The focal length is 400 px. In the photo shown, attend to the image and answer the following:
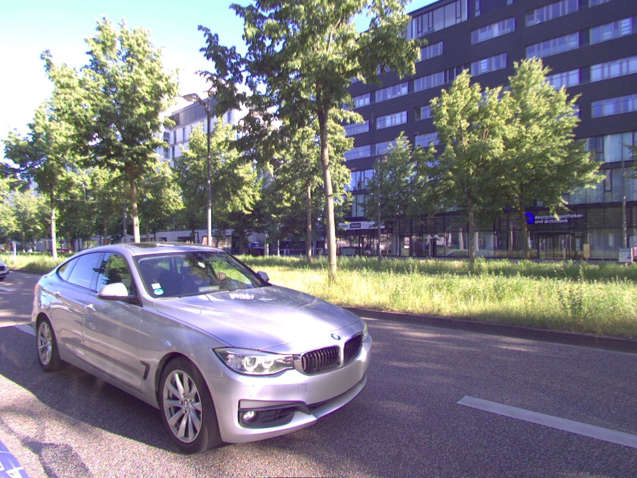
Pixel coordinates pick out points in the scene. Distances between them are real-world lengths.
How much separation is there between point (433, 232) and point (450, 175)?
95.3 feet

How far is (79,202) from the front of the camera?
48750 millimetres

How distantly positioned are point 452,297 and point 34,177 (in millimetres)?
24776

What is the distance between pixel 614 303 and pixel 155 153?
48.5 ft

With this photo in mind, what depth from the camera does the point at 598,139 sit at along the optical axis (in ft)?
129

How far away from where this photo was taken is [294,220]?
39907mm

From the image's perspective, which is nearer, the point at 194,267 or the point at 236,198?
the point at 194,267

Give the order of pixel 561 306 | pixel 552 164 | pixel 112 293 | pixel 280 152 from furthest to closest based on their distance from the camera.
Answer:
1. pixel 552 164
2. pixel 280 152
3. pixel 561 306
4. pixel 112 293

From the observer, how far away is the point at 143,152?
15.1 meters

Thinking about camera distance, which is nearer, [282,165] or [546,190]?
[282,165]

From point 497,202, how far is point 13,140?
29780mm

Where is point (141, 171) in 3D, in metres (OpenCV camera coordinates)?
(-7.22, -2.70, 15.85)

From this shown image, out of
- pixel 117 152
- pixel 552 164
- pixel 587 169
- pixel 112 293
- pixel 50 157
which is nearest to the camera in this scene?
pixel 112 293

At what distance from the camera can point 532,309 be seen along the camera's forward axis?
22.5 feet

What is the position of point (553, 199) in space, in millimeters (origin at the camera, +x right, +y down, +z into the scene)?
(15500, -2562, 27166)

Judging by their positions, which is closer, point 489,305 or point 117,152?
point 489,305

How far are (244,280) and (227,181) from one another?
88.7 feet

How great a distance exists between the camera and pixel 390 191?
32.5 m

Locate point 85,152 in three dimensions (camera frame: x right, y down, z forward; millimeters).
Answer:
(-9501, -3416, 15693)

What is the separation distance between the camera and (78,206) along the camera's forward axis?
48751 millimetres

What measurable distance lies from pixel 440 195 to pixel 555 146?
32.5 feet

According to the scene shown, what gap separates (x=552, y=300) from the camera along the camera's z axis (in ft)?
23.6

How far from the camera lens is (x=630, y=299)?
21.8 ft
